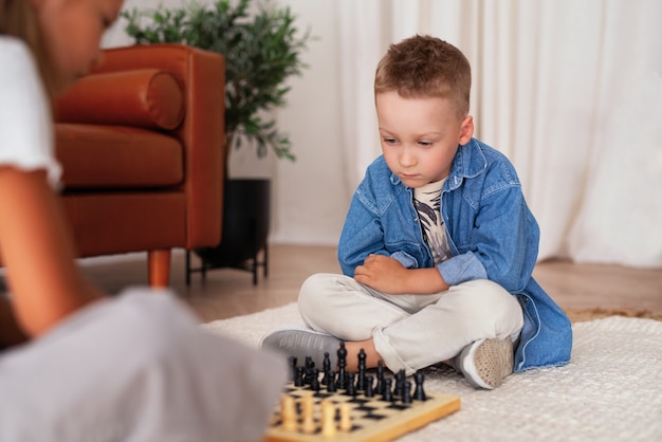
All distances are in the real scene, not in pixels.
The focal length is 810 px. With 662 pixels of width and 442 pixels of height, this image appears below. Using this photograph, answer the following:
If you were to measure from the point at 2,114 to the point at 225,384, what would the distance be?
28 centimetres

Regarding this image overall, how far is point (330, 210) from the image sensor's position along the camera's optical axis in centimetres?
424

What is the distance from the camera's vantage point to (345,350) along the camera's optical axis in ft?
4.24

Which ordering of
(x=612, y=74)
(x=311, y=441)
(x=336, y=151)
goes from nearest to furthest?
(x=311, y=441), (x=612, y=74), (x=336, y=151)

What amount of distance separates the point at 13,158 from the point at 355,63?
337cm

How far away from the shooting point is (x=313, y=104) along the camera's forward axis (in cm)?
423

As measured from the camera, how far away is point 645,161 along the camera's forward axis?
3236mm

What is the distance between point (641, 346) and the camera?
174cm

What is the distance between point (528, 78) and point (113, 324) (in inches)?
119

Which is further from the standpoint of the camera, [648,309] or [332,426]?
[648,309]

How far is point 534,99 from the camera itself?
3.43m

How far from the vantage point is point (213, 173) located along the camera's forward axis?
2393 millimetres

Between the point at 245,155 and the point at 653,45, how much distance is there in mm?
2083

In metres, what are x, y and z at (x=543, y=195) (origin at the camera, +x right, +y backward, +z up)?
(0.90, -3.44, 0.11)

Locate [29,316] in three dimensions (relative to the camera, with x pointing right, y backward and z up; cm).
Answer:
(-24, -66, -8)

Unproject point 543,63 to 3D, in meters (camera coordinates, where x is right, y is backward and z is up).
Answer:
(0.88, -3.37, 0.65)

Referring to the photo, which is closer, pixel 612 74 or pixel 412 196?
pixel 412 196

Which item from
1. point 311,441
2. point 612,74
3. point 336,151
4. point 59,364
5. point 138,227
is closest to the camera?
point 59,364

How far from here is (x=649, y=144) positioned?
3.23m

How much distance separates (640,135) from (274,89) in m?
1.47

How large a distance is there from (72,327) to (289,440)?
16.1 inches

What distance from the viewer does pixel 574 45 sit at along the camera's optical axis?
3.32 meters

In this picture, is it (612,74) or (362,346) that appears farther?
(612,74)
